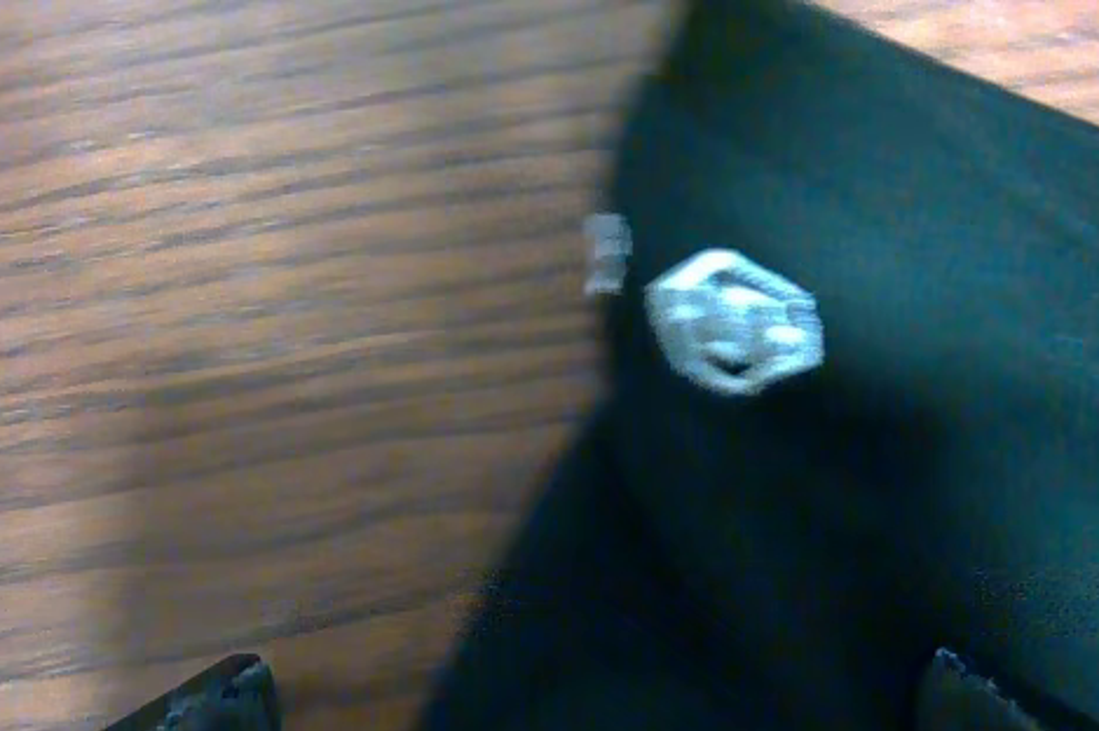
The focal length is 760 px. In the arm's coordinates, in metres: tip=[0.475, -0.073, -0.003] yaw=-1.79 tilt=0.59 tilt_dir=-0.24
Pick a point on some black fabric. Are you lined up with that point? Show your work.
Black fabric: pixel (1034, 490)
Going straight down, the gripper lands at: (593, 686)
Offset right in the picture ≈ 0.058 m
Offset up in the picture ≈ 0.026 m
Picture right, in the arm's axes = (cos(yaw), sin(yaw)) = (cos(-1.79), sin(-1.79)) = (-0.217, -0.976)
Picture up, in the arm's axes = (-sin(yaw), cos(yaw)) = (0.976, -0.217)
Move = offset right · picture right + offset up · picture up = 0.058 · (-0.217, -0.976) + 0.026 · (0.976, -0.217) = (0.013, -0.062) m
Goal = tip + move = (0.475, -0.073) + (0.013, -0.062) = (0.488, -0.135) m
Distance to move = √(0.013² + (-0.062)²) = 0.063 m
Lined up (within 0.02 m)? 0.063 ≥ 0.02, so no
